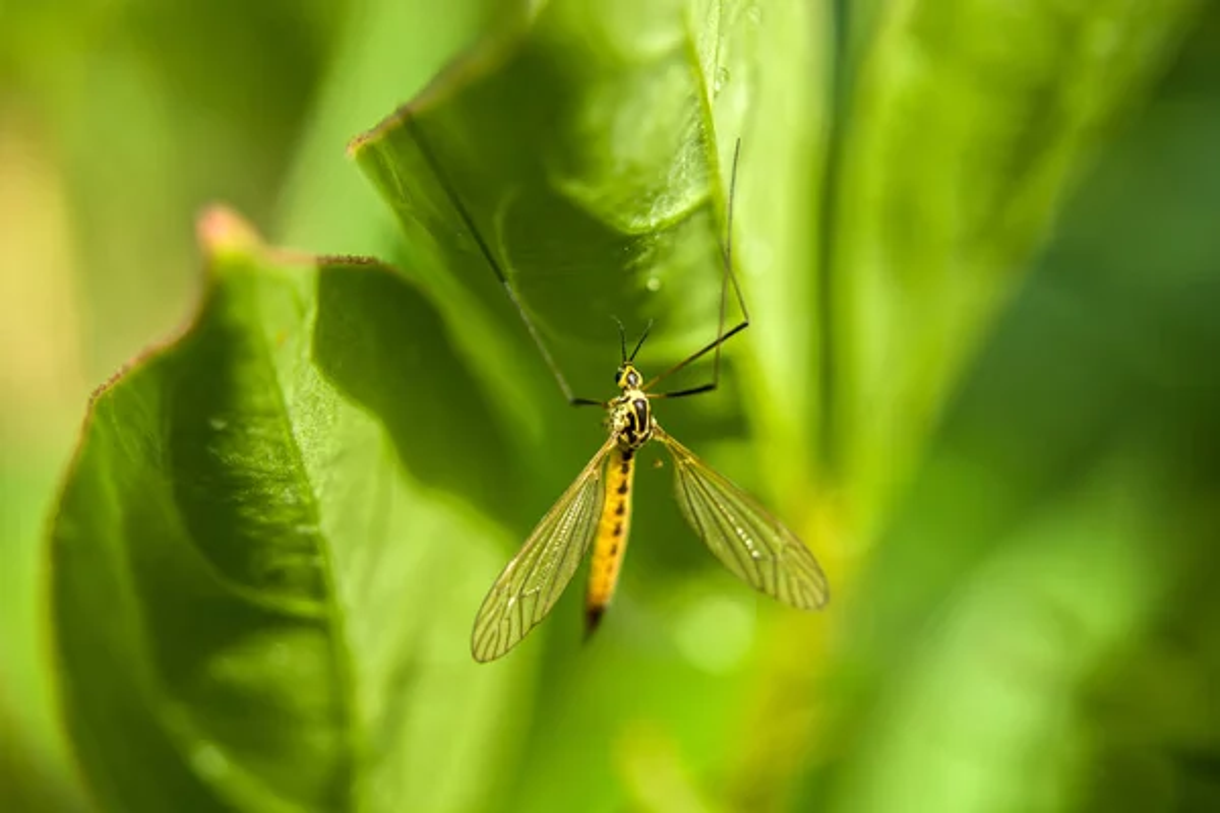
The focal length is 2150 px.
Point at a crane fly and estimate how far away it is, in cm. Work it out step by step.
Location: (615, 492)
Endpoints: (411, 118), (598, 622)
Span in pixels = √((598 − 411)² + (622 − 118)²) = 538 px
Physical span ≈ 3.5 cm
Depth = focal length × physical span ÷ span in pixels = 2150 × 3.5 ÷ 538 = 14.0 cm
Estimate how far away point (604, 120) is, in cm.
10.6
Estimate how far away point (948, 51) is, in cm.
13.3
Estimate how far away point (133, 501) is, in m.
0.116
